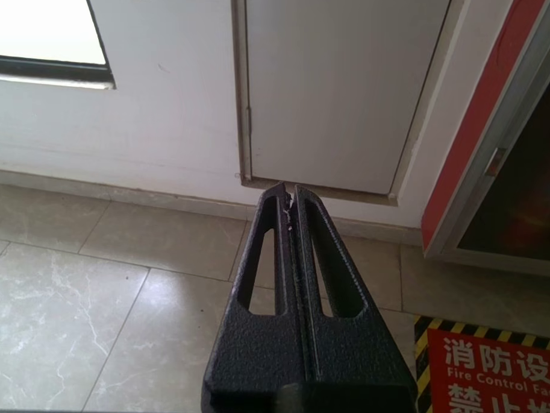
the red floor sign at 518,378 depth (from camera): 116 cm
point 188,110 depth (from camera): 125 cm
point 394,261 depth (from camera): 143 cm
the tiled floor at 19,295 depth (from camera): 128 cm
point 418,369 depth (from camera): 118 cm
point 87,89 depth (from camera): 125 cm
